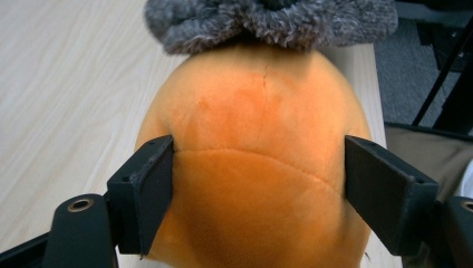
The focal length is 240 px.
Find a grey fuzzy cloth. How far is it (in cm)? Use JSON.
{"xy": [302, 25], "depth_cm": 9.2}
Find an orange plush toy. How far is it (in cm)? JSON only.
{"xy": [254, 105], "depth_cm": 8.1}
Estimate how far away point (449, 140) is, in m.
0.313
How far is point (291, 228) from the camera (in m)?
0.077
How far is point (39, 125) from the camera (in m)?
0.228
